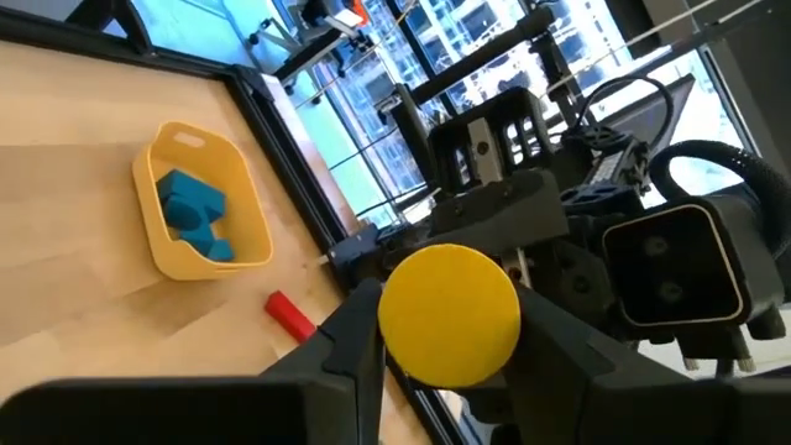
Is it correct to say that the yellow block seen at (449, 304) sits farther from the camera than the red block seen at (281, 308)?
no
Sweeping across the picture rightward, which of the red block seen at (281, 308) or the yellow block seen at (449, 304) gets touched last?
the yellow block
Shifting my gaze from the yellow block seen at (449, 304) to the blue block seen at (177, 183) in this shot, do my eyes move right or left?
left
In a Cartesian frame with y pointing up over the image, would subtracting the y of the blue block seen at (177, 183) from the y of the red block seen at (281, 308) give a positive or negative number?
negative
With the camera held level facing north, which way from centre lies the blue block seen at (177, 183), west or east?
west
